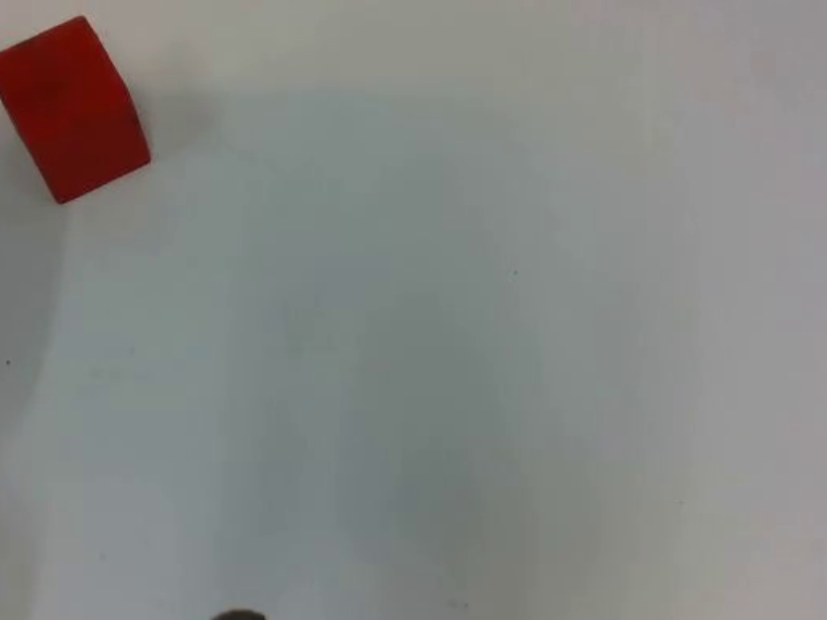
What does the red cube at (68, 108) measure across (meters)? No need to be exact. 0.05 m, roughly.
